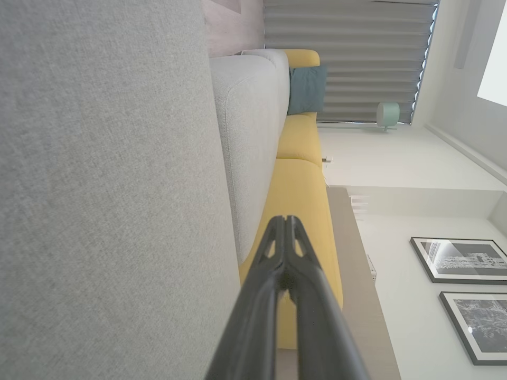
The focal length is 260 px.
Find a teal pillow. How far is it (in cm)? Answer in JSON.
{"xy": [308, 77], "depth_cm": 255.8}
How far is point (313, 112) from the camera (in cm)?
283.9
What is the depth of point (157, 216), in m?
0.22
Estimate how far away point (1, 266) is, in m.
0.11
